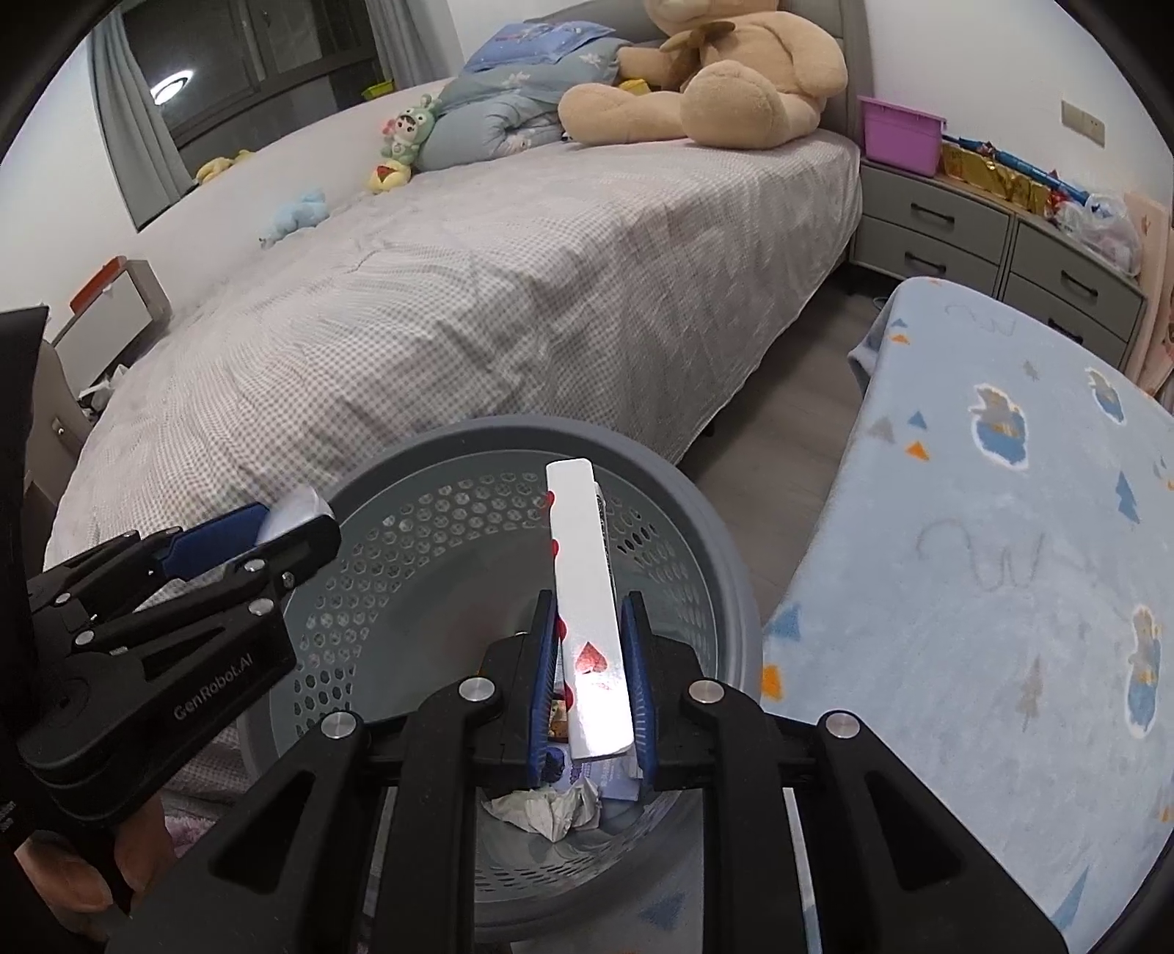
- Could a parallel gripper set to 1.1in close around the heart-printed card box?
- yes
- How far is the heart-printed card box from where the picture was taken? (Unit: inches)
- It's about 4.4in away.
